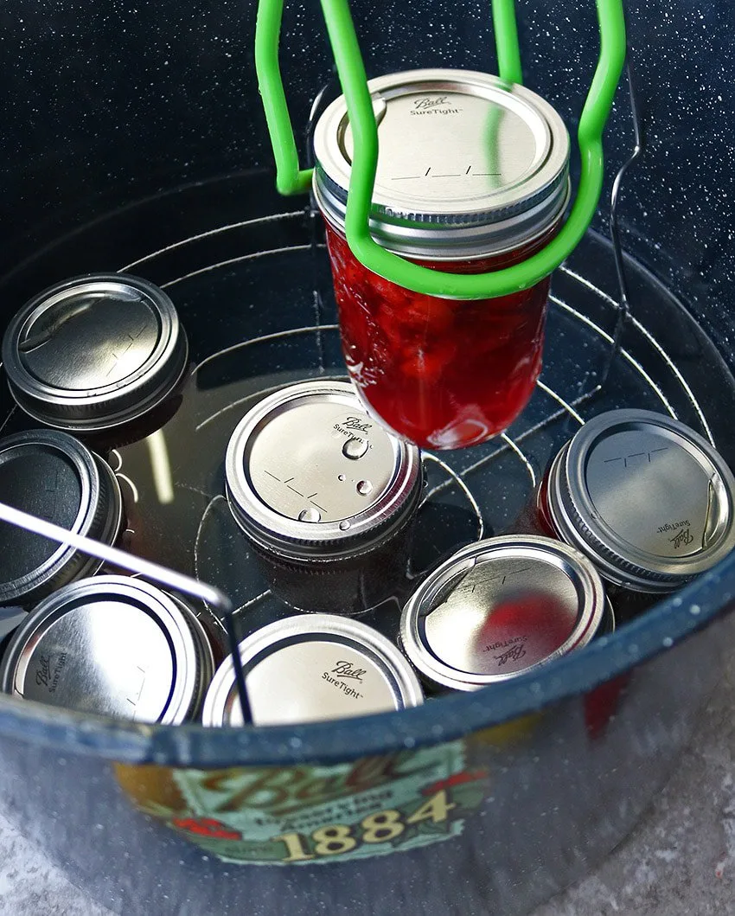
- Need depth of the jar filled with red jam at x=446, y=223 from the camera.
- 396 millimeters
- Estimate the jar filled with red jam at x=446, y=223's real width, not how big it looks in the image.
- 62 millimeters
- Guess how far the silver metal lid at x=451, y=163 is from the lens.
- 416 millimeters
- I'd like to know the width of the silver metal lid at x=451, y=163.
- 72 millimeters
